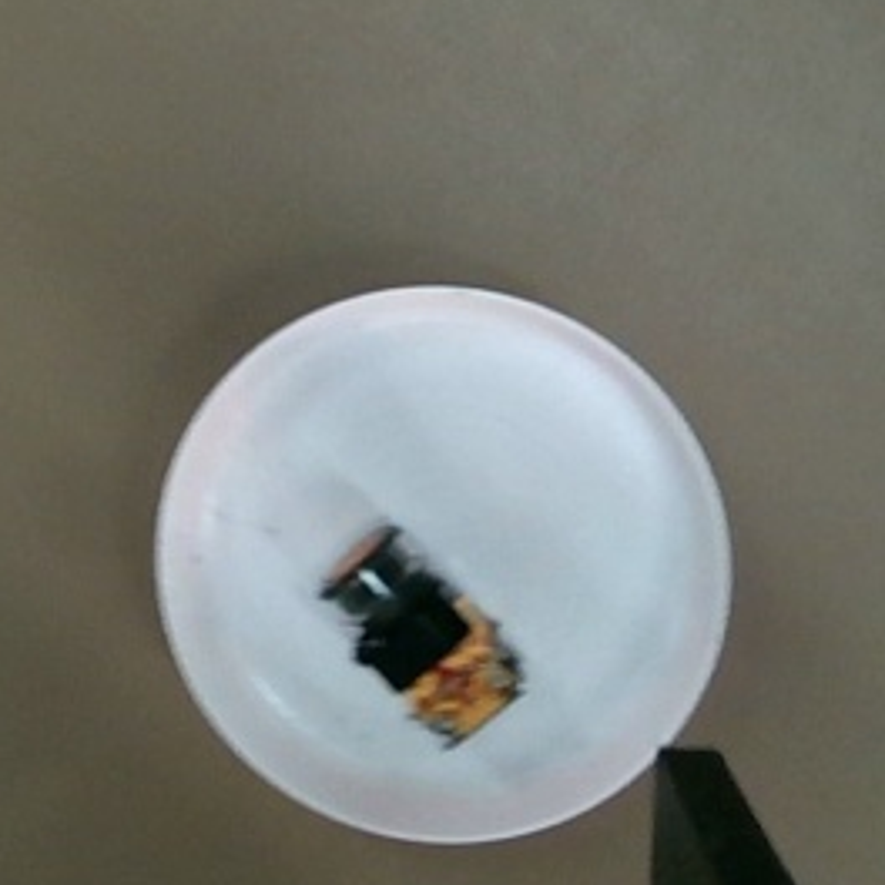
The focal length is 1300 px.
the white plate near (464, 417) - width:
18.5 centimetres
